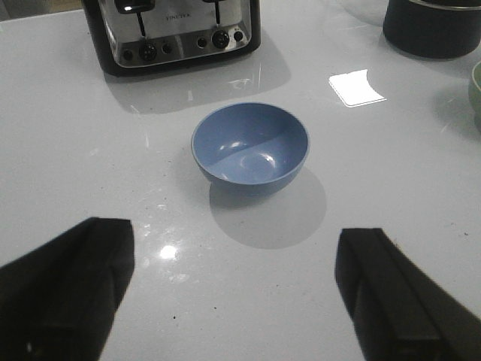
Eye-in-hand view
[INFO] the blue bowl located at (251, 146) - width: 0.131 m.
